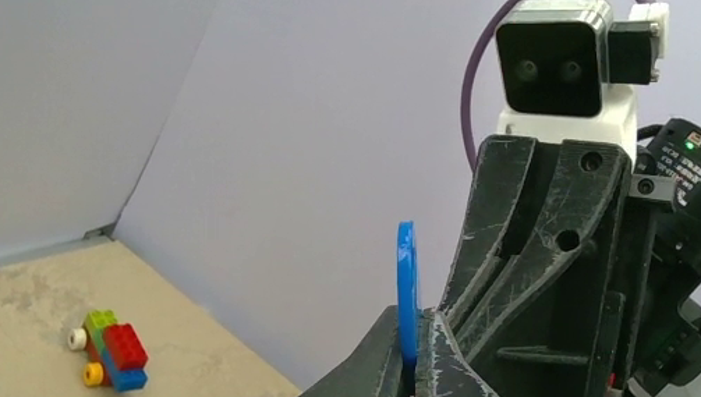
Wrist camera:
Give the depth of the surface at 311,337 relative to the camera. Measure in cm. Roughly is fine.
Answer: About 98 cm.
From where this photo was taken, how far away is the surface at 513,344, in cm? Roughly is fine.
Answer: About 19 cm.
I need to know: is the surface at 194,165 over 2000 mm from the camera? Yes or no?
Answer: No.
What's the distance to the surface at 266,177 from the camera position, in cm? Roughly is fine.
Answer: About 98 cm.
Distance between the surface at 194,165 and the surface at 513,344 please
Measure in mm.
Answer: About 910 mm.
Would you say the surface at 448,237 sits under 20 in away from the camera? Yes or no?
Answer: No.
